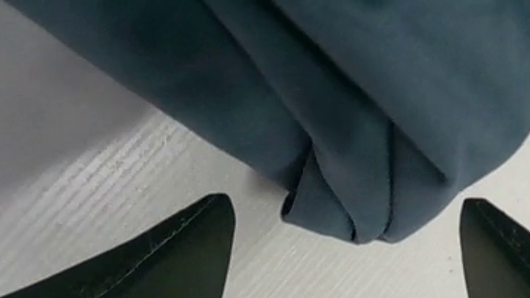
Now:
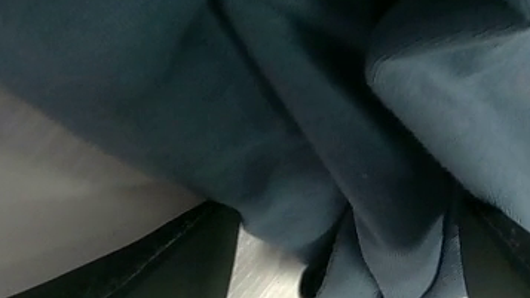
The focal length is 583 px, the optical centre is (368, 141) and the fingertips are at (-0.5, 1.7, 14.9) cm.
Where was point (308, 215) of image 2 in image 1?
[276, 140]
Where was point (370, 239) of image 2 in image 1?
[322, 157]
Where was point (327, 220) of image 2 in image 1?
[294, 146]
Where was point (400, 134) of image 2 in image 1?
[315, 50]
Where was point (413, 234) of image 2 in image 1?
[357, 153]
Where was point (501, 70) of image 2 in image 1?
[420, 6]
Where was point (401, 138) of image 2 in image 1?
[319, 55]
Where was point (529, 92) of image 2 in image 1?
[456, 28]
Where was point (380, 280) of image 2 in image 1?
[345, 204]
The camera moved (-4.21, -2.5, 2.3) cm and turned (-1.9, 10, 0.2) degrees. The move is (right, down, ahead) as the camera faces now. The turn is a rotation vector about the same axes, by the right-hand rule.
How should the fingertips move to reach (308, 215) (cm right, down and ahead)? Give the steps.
In image 1: (276, 140)
Lens distortion: small
With the camera's turn undone = (276, 140) rotated by (1.9, -10, -0.2) degrees = (167, 121)
Parallax in x = 167 - 308 = -141 px
Pixels from centre = 167 - 368 = -201 px
Depth = (focal length × move right - pixels from centre × move ahead) / parallax = (583 × (-4.21) - (-201) × 2.3) / (-141) = (-2454.43 - (-462.3)) / (-141) = -1992.13 / (-141) = 14.1 cm
Right of the camera = (x - centre x) × depth / focal length = (308 - 368) × 14.1 / 583 = -1.5 cm
Down from the camera = (y - centre y) × depth / focal length = (215 - 141) × 14.1 / 583 = 1.8 cm
Offset = (right, down, depth) - fingertips = (-1.5, 1.8, 14.1) - (-0.5, 1.7, 14.9) = (-1.0, 0.1, -0.8) cm
Between the fingers? yes
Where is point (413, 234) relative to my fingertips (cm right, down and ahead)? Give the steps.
In image 1: (357, 153)
Lens distortion: small
With the camera's turn undone = (357, 153) rotated by (1.9, -10, -0.2) degrees = (254, 134)
Parallax in x = 254 - 413 = -159 px
Pixels from centre = 254 - 368 = -114 px
Depth = (focal length × move right - pixels from centre × move ahead) / parallax = (583 × (-4.21) - (-114) × 2.3) / (-159) = (-2454.43 - (-262.2)) / (-159) = -2192.23 / (-159) = 13.8 cm
Right of the camera = (x - centre x) × depth / focal length = (413 - 368) × 13.8 / 583 = 1.1 cm
Down from the camera = (y - centre y) × depth / focal length = (234 - 141) × 13.8 / 583 = 2.2 cm
Offset = (right, down, depth) - fingertips = (1.1, 2.2, 13.8) - (-0.5, 1.7, 14.9) = (1.6, 0.5, -1.1) cm
Between the fingers? yes
